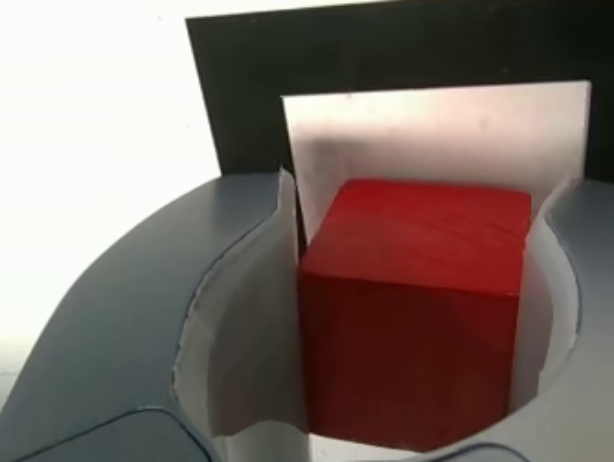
**Question:** Which object, point <337, 157> or point <341, 229>, has more distance to the camera?
**Answer:** Looks like point <337, 157>.

**Question:** Which object, point <107, 190> or the red cube at pixel <418, 310>, has more distance to the camera?
**Answer:** Looks like point <107, 190>.

**Question:** Which object, point <486, 352> or point <32, 48>, has more distance to the camera?
**Answer:** Looks like point <32, 48>.

**Question:** Which object, point <181, 461> or point <431, 127>, has more distance to the camera?
**Answer:** Looks like point <431, 127>.

